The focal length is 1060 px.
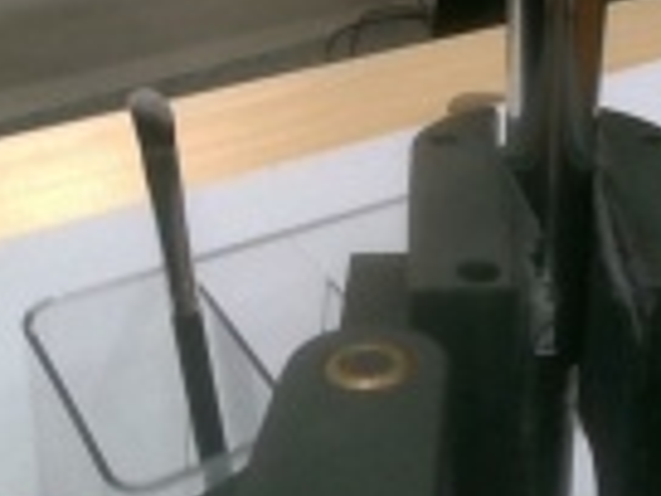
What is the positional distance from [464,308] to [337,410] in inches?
0.55

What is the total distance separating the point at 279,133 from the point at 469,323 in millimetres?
465

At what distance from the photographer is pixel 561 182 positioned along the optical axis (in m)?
0.09

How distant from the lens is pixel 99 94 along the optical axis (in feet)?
5.87

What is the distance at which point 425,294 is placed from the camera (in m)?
0.08

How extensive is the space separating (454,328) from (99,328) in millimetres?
187

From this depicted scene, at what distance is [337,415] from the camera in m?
0.07

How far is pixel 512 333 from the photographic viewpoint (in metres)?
0.08

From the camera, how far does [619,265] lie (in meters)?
0.08

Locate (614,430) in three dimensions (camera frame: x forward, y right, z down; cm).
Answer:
(8.4, 2.3, 1.4)

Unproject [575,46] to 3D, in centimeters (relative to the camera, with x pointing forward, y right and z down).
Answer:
(8.4, 2.0, -1.7)

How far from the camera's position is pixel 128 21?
1842 mm

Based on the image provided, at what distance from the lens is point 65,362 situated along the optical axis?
0.811ft

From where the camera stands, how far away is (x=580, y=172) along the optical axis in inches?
3.51

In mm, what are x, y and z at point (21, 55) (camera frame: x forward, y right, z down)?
(1756, -501, -318)
